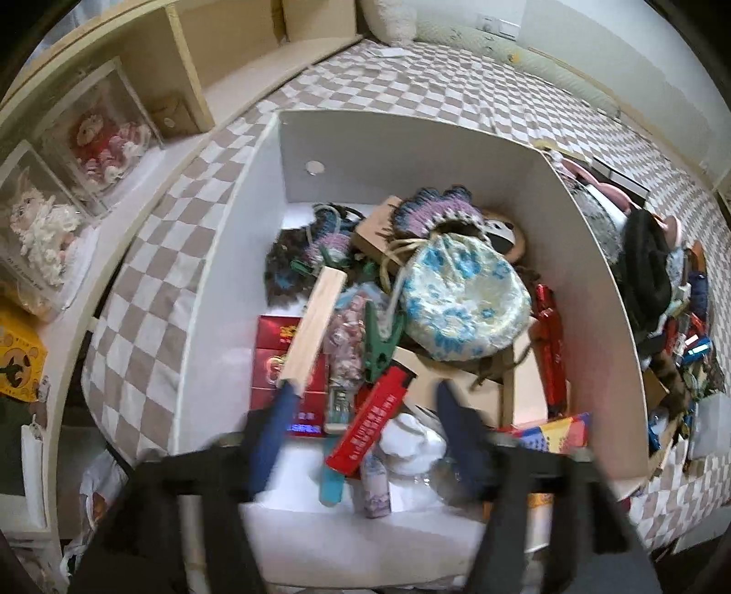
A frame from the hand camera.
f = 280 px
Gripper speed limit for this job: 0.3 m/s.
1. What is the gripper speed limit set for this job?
0.3 m/s
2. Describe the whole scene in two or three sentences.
A white open box full of small odds and ends sits on a checkered cloth, with a blue-flowered pouch, a wooden strip, a green clip and red packets among its contents. More mixed items are piled to the right of the box, and a shelf on the left holds dolls in clear packaging. Two dark, blurry gripper fingers reach in from the bottom of the view.
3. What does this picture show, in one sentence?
It shows a robot gripper's view over a white box of assorted small items on a checkered tablecloth.
4. How far does the camera sit from the surface at x=384, y=444? Give it in metres.
0.161 m
